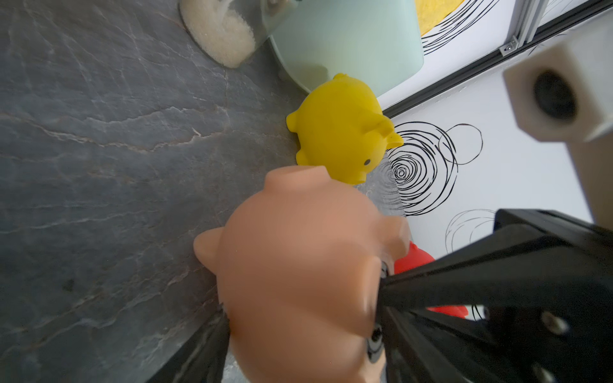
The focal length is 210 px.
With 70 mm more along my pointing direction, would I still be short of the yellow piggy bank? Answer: Yes
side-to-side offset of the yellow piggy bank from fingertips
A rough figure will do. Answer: 36 mm to the right
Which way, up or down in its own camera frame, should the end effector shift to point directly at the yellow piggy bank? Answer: Up
